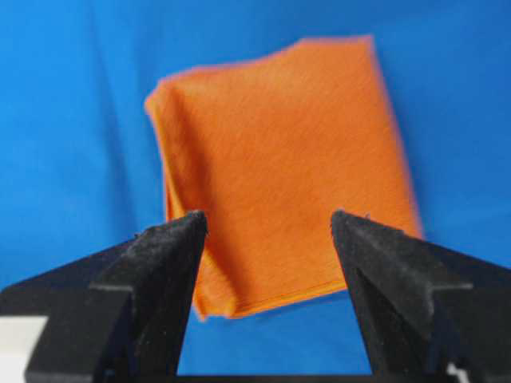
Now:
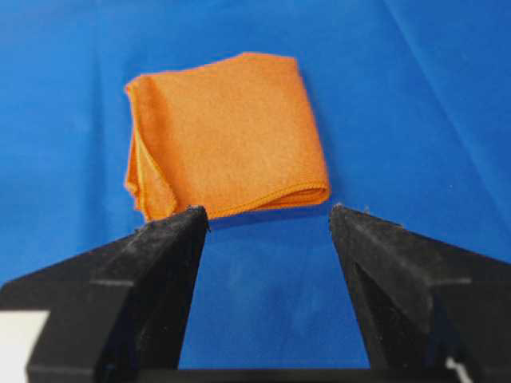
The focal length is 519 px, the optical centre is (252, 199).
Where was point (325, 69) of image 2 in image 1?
[408, 49]
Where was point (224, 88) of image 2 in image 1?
[276, 97]
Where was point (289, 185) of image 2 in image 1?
hidden
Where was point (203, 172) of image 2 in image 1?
[260, 234]
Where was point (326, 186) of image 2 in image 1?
hidden
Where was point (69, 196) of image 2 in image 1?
hidden
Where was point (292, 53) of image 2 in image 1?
[361, 20]
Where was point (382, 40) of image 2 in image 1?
out of view
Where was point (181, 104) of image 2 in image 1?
[221, 124]
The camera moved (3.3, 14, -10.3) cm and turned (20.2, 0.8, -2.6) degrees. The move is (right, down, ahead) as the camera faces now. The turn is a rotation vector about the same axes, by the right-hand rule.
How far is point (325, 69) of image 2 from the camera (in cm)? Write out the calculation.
Same point in image 1: (408, 49)
Lens distortion: small
Corrected for the turn = (408, 49) rotated by (-20.2, -0.8, 2.6) degrees = (397, 243)
Shift in y = 243 - 69 = 174 px
Pixels from centre = 243 - 199 = 44 px
Depth = (focal length * move down - pixels from centre * move ahead) / shift = (519 * 14 - 44 * (-10.3)) / 174 = (7266 - (-453.2)) / 174 = 7719.2 / 174 = 44.4 cm
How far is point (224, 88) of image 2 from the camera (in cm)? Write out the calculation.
Same point in image 1: (276, 97)
Lens distortion: small
Corrected for the turn = (276, 97) rotated by (-20.2, -0.8, 2.6) degrees = (269, 283)
Shift in y = 283 - 88 = 195 px
Pixels from centre = 283 - 199 = 84 px
Depth = (focal length * move down - pixels from centre * move ahead) / shift = (519 * 14 - 84 * (-10.3)) / 195 = (7266 - (-865.2)) / 195 = 8131.2 / 195 = 41.7 cm
